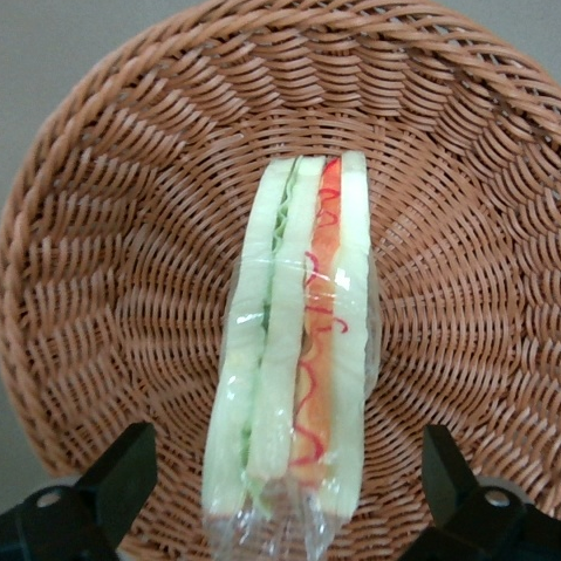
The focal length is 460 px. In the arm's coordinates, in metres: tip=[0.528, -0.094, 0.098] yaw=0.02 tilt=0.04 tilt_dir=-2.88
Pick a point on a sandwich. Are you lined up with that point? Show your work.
Sandwich: at (294, 363)
Spot straight below the gripper: (292, 431)
Gap right in the picture ≈ 0.003 m
Gap up in the picture ≈ 0.028 m
Picture right, in the arm's axes = (cos(yaw), sin(yaw)) = (cos(0.02), sin(0.02)) = (1.000, 0.020)
Picture up, in the arm's axes = (-sin(yaw), cos(yaw)) = (-0.020, 1.000)
Move = gap right · picture right + gap up · picture up = 0.003 · (1.000, 0.020) + 0.028 · (-0.020, 1.000) = (0.002, 0.028) m
New position = tip + move = (0.528, -0.094) + (0.002, 0.028) = (0.530, -0.066) m
Distance to move = √(0.002² + 0.028²) = 0.028 m
Lined up (within 0.02 m)? 0.028 ≥ 0.02, so no
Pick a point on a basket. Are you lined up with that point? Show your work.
Basket: at (510, 232)
Spot straight below the gripper: (292, 431)
Gap right in the picture ≈ 0.102 m
Gap up in the picture ≈ 0.065 m
Picture right, in the arm's axes = (cos(yaw), sin(yaw)) = (cos(0.02), sin(0.02)) = (1.000, 0.020)
Picture up, in the arm's axes = (-sin(yaw), cos(yaw)) = (-0.020, 1.000)
Move = gap right · picture right + gap up · picture up = 0.102 · (1.000, 0.020) + 0.065 · (-0.020, 1.000) = (0.101, 0.067) m
New position = tip + move = (0.528, -0.094) + (0.101, 0.067) = (0.629, -0.027) m
Distance to move = √(0.101² + 0.067²) = 0.121 m
Lined up (within 0.02 m)? 0.121 ≥ 0.02, so no
